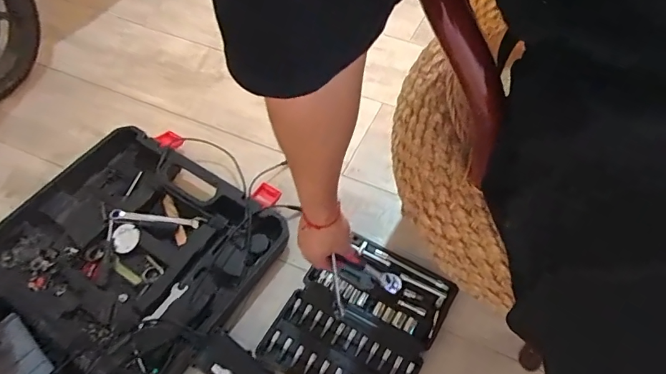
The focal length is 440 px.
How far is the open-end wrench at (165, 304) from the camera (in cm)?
67.8
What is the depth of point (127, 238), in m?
0.733
